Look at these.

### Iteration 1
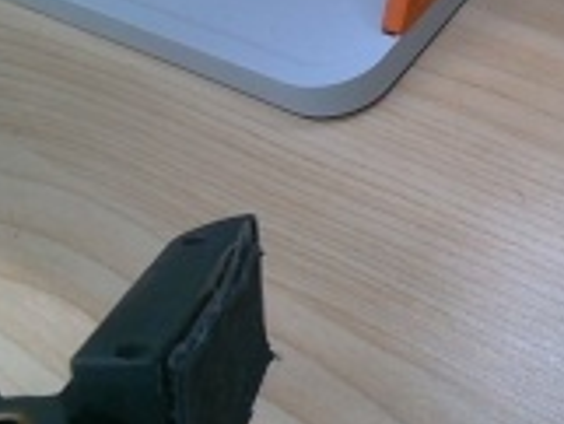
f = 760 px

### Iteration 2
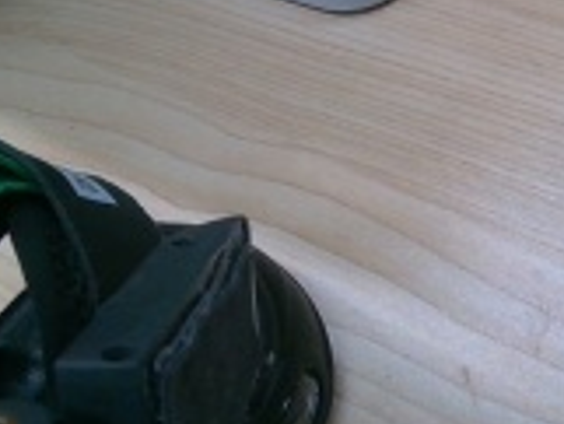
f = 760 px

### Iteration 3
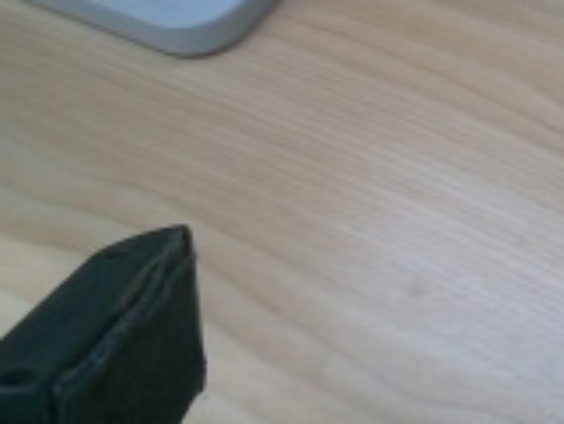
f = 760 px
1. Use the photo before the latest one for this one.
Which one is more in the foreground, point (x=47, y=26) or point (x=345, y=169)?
point (x=345, y=169)
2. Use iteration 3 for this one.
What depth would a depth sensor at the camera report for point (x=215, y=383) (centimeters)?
20
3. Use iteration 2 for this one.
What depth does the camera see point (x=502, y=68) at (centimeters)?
22
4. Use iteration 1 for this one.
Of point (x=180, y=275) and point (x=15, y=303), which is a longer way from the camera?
point (x=15, y=303)
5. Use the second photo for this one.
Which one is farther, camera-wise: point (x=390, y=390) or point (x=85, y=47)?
point (x=85, y=47)
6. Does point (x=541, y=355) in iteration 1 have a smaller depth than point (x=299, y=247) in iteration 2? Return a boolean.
True
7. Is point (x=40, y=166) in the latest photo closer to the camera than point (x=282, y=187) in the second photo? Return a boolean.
False
